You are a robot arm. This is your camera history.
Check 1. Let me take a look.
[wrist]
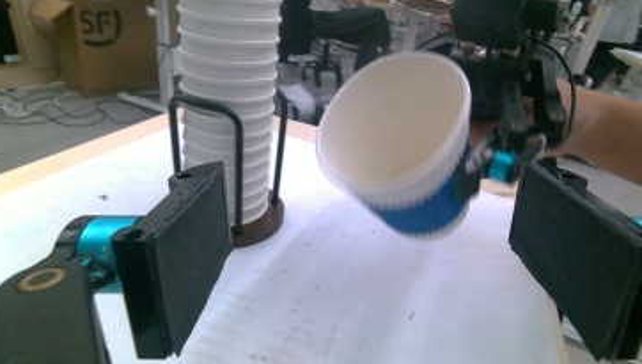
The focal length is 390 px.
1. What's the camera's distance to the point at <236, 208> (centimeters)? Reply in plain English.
33.8 cm or so.
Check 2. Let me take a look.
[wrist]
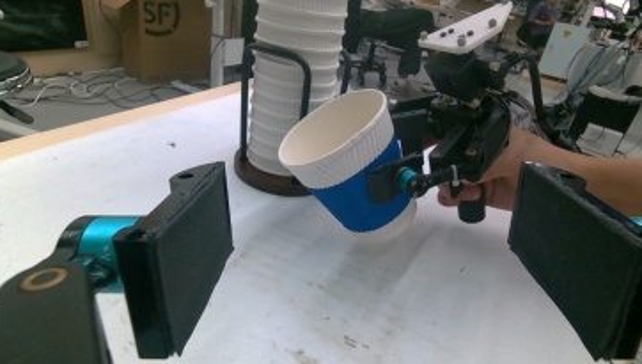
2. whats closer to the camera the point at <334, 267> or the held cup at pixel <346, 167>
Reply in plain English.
That's the held cup at pixel <346, 167>.
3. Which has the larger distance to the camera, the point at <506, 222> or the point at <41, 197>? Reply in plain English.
The point at <506, 222> is farther.
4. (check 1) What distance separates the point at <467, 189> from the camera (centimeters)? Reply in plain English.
Around 19.4 cm.
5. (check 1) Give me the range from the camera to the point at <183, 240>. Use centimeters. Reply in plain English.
The camera is 7.6 cm from the point at <183, 240>.
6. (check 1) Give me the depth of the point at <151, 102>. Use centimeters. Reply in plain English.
Roughly 228.4 cm from the viewpoint.
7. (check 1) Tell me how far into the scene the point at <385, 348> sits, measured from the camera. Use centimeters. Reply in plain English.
Roughly 27.3 cm.
